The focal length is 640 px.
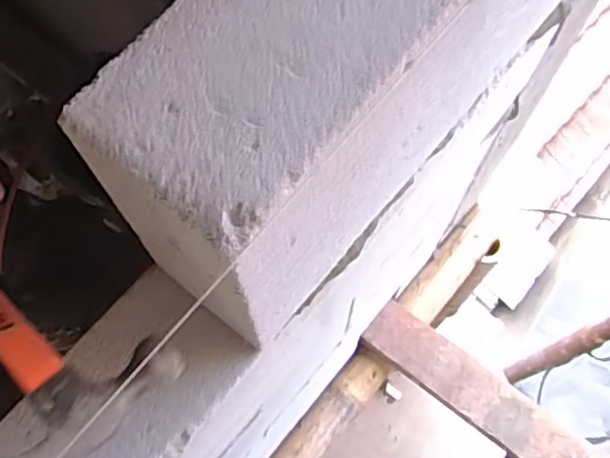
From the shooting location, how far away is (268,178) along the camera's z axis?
25.5 centimetres

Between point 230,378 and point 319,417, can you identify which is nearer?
point 230,378

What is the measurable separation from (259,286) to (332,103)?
9.6 centimetres

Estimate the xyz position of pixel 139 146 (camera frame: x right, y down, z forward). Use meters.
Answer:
(-0.067, -0.033, 0.260)

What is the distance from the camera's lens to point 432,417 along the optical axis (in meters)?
2.093

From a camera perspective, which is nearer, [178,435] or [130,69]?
[130,69]

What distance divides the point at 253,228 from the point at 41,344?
0.519ft

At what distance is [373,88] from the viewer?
0.883ft

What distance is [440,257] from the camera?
4.022 feet

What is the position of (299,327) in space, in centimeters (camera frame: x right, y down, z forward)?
(-0.4, 7.2, 46.6)

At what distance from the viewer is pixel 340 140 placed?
26.7cm

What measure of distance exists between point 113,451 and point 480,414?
2.716 ft

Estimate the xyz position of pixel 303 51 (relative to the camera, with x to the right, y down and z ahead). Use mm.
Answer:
(-1, -76, 276)

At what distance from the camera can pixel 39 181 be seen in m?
2.143

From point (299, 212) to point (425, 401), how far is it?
1.965 metres

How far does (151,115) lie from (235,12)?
6.1 cm

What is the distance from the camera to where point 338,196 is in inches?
13.25

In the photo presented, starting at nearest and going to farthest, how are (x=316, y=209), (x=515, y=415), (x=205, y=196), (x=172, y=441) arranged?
(x=205, y=196), (x=316, y=209), (x=172, y=441), (x=515, y=415)

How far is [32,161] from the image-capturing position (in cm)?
211.9

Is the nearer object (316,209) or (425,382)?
(316,209)

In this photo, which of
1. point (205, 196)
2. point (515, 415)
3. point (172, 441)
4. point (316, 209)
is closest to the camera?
point (205, 196)

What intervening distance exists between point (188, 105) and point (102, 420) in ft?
0.553

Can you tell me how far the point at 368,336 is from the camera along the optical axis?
3.774 feet
